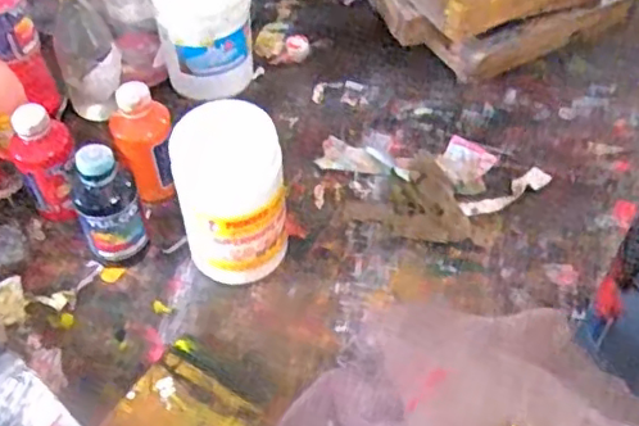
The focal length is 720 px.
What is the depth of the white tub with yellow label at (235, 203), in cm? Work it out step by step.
Edge pixels: (214, 100), (251, 283)
True size ~ 16.7 cm
Size in pixels = sqrt((251 - 214)**2 + (283 - 100)**2) = 187 px
Depth = focal length * true size / size in pixels = 720 * 16.7 / 187 = 64.3 cm
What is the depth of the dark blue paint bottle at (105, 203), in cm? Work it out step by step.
Edge pixels: (86, 144), (126, 261)
True size ~ 11.7 cm
Size in pixels = sqrt((126 - 86)**2 + (261 - 144)**2) = 124 px
Depth = focal length * true size / size in pixels = 720 * 11.7 / 124 = 67.9 cm
